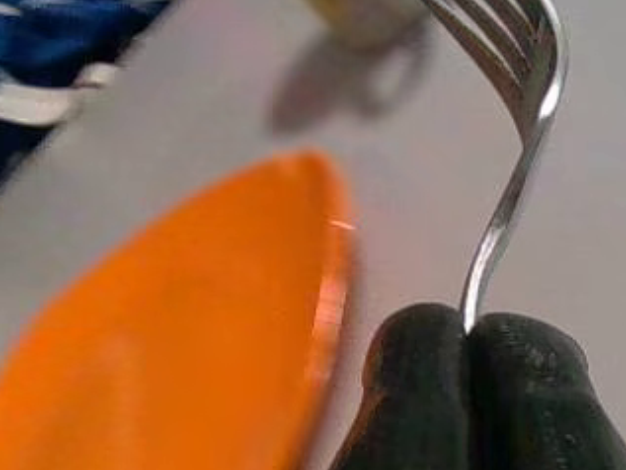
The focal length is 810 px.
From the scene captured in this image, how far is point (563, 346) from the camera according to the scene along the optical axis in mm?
86

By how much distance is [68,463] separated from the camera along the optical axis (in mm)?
307

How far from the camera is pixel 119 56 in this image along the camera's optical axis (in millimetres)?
810

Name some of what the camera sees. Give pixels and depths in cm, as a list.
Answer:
- silver fork (508, 74): 13.7 cm

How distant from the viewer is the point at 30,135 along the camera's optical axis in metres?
0.788

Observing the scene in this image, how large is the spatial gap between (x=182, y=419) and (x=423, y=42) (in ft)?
0.518

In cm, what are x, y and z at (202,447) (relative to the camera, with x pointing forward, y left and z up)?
(23.8, 3.2, -6.2)

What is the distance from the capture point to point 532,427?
0.227ft

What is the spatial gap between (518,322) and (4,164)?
30.64 inches

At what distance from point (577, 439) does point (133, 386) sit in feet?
0.828

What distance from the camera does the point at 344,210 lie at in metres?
0.259

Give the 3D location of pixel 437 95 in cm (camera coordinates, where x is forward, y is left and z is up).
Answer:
(26.6, -4.1, 4.5)

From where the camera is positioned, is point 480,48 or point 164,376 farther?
point 164,376

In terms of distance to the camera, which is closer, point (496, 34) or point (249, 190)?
point (496, 34)

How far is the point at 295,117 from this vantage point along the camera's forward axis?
1.147 feet

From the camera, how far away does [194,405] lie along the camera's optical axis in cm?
25.7

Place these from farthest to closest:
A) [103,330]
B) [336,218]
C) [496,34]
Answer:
1. [103,330]
2. [336,218]
3. [496,34]

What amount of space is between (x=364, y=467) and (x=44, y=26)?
0.801 metres
